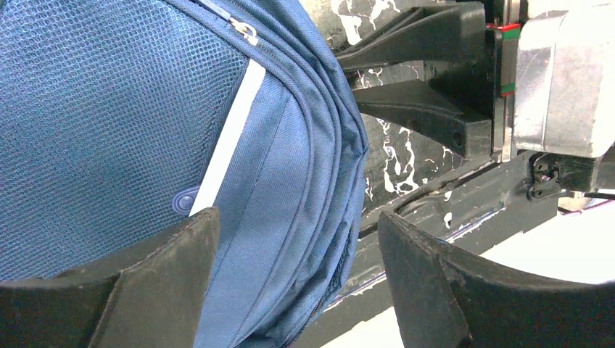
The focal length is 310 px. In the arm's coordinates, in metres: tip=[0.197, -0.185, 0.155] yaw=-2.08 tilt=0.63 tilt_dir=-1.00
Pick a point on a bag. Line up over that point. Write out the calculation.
Bag: pixel (180, 112)
Where the gripper would land: (276, 187)
Offset right in the image ≈ -0.047 m
Offset up in the image ≈ 0.046 m
Image right, in the arm's axes = (cos(yaw), sin(yaw)) = (cos(-2.08), sin(-2.08)) = (-0.487, -0.873)
Image up, in the arm's axes = (-sin(yaw), cos(yaw)) = (0.873, -0.487)
Move = offset right * image right + offset up * image up = -0.047 * (-0.487, -0.873) + 0.046 * (0.873, -0.487) = (0.063, 0.019) m
Target = tip + move = (0.197, -0.185) + (0.063, 0.019) = (0.260, -0.166) m
Distance to move = sqrt(0.063^2 + 0.019^2) = 0.066 m
Lined up before the move (within 0.02 m)? 0.066 >= 0.02, so no
